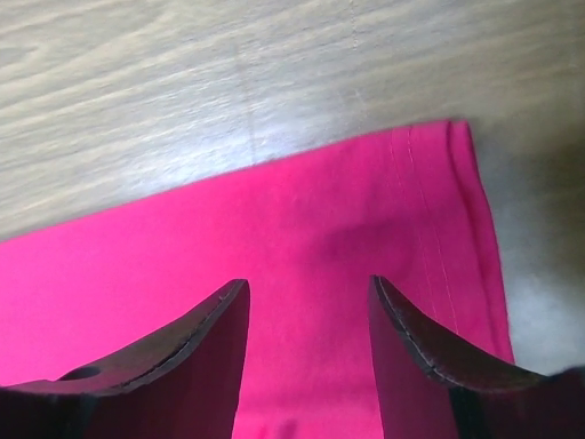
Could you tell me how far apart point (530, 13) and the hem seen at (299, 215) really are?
11.1 cm.

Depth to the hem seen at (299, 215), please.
18.9 cm.

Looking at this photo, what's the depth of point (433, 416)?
6.1 cm.

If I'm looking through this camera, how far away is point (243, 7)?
17.8 cm.

